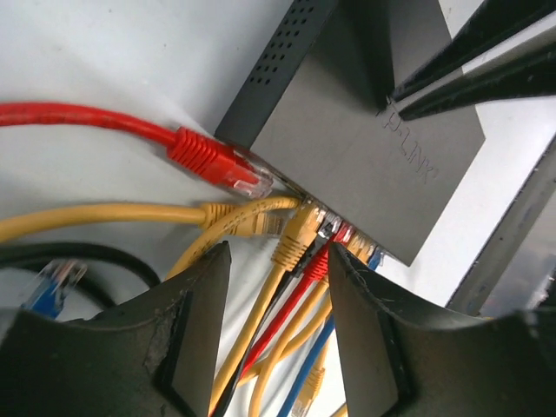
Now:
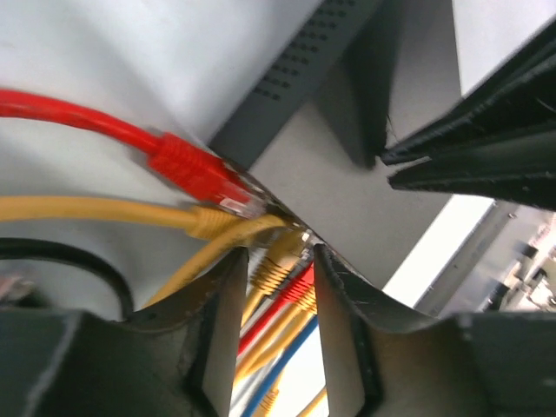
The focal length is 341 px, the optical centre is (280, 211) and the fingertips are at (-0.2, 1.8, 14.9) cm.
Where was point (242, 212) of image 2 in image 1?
[252, 192]
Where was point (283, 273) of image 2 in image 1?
[302, 249]
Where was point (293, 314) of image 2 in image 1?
[321, 292]
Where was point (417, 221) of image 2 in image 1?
[437, 194]
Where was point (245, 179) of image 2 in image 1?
[252, 163]
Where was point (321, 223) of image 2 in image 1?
[332, 195]
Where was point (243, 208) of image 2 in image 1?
[253, 188]
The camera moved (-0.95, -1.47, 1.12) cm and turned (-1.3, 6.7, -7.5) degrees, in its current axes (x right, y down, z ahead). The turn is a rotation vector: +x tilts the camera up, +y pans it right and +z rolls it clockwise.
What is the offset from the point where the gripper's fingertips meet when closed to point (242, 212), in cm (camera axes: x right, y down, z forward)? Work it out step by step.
Match in image 1: (252, 192)
Lens distortion: small
With the camera's turn undone = (252, 192) rotated by (1.3, -6.7, 7.5) degrees = (215, 178)
Shift in y = 178 − 212 = -34 px
Pixels from centre = 178 − 211 = -33 px
Depth = (focal length × move down − pixels from centre × move ahead) ÷ shift = (341 × (-1.47) − (-33) × 1.12) ÷ (-34) = (-501.27 − (-36.96)) ÷ (-34) = -464.31 ÷ (-34) = 13.7 cm
Right of the camera = (x − centre x) × depth ÷ focal length = (242 − 280) × 13.7 ÷ 341 = -1.5 cm
Down from the camera = (y − centre y) × depth ÷ focal length = (212 − 211) × 13.7 ÷ 341 = 0.0 cm
Offset = (right, down, depth) − fingertips = (-1.5, 0.0, 13.7) − (-0.2, 1.8, 14.9) = (-1.3, -1.8, -1.2) cm
Would the fingertips close on that exact spot? no
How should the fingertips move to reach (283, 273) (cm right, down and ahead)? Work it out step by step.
Match in image 1: (302, 249)
Lens distortion: small
With the camera's turn undone = (302, 249) rotated by (1.3, -6.7, 7.5) degrees = (258, 241)
Shift in y = 241 − 273 = -32 px
Pixels from centre = 241 − 211 = 30 px
Depth = (focal length × move down − pixels from centre × move ahead) ÷ shift = (341 × (-1.47) − 30 × 1.12) ÷ (-32) = (-501.27 − 33.6) ÷ (-32) = -534.87 ÷ (-32) = 16.7 cm
Right of the camera = (x − centre x) × depth ÷ focal length = (283 − 280) × 16.7 ÷ 341 = 0.1 cm
Down from the camera = (y − centre y) × depth ÷ focal length = (273 − 211) × 16.7 ÷ 341 = 3.0 cm
Offset = (right, down, depth) − fingertips = (0.1, 3.0, 16.7) − (-0.2, 1.8, 14.9) = (0.3, 1.2, 1.8) cm
Would the fingertips close on that exact spot? no
